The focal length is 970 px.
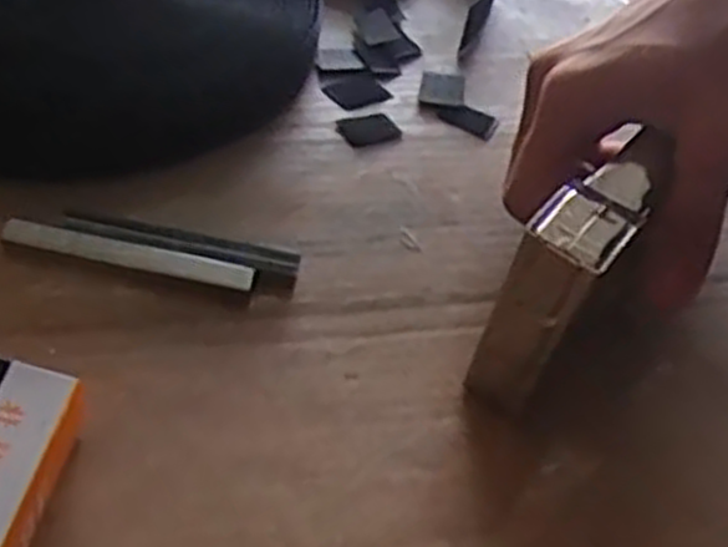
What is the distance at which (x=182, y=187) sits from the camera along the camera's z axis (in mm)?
366

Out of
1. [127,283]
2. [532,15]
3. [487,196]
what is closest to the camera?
[127,283]

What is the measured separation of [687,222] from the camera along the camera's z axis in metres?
0.314

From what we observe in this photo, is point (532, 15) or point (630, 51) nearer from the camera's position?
point (630, 51)

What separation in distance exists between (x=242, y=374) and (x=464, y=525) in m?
0.085

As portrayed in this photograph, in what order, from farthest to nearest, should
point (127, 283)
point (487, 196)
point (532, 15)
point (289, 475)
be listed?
point (532, 15) → point (487, 196) → point (127, 283) → point (289, 475)

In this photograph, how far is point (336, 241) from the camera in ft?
1.195

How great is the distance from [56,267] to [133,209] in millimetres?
38

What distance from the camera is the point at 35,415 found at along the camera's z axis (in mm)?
264

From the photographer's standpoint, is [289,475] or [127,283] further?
[127,283]

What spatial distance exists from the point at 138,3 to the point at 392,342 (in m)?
0.190

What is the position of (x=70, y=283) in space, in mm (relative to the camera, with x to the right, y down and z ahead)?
(-102, 4, 329)

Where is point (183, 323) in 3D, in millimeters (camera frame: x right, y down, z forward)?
(-62, 17, 329)

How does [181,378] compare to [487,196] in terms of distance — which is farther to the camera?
[487,196]

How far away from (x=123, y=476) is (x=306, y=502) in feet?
0.183

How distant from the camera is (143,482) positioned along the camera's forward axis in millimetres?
290

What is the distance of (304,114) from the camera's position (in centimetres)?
40.7

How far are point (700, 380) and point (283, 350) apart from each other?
0.471 feet

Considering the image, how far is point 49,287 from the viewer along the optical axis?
1.076 ft

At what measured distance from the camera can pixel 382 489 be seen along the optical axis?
0.303 metres

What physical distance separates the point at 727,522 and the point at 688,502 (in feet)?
0.040

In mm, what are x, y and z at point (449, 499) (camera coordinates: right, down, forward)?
(26, 69, 304)

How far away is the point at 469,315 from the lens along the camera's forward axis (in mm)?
353
